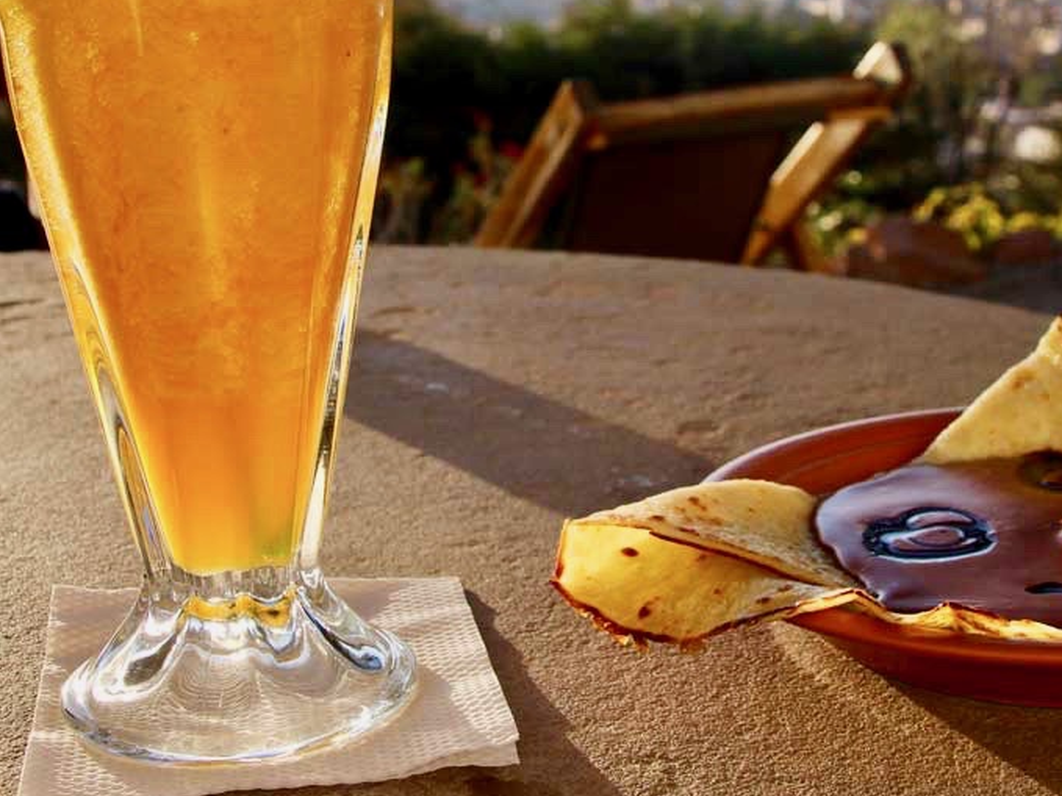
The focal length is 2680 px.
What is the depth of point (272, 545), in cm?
64.6
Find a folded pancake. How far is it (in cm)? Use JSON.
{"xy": [800, 574], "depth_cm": 59.9}
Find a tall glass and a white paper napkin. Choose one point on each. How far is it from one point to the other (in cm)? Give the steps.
Tall glass: at (215, 277), depth: about 62.7 cm
White paper napkin: at (388, 751), depth: about 59.3 cm
Gap across the image: about 11.3 cm
Depth gap = 62.7 - 59.3 = 3.4 cm
Distance = sqrt(gap across the image^2 + depth gap^2) = sqrt(11.3^2 + 3.4^2) = 11.8 cm
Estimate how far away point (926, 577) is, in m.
0.607
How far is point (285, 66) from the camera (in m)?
0.620
